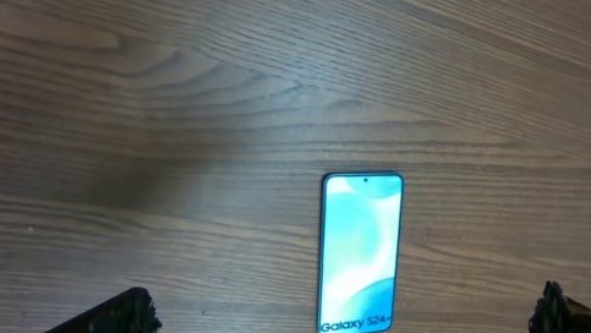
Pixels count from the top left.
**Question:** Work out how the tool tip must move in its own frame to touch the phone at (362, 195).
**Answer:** Right 11 millimetres, down 103 millimetres and forward 238 millimetres.

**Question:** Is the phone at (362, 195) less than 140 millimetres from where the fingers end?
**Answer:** No.

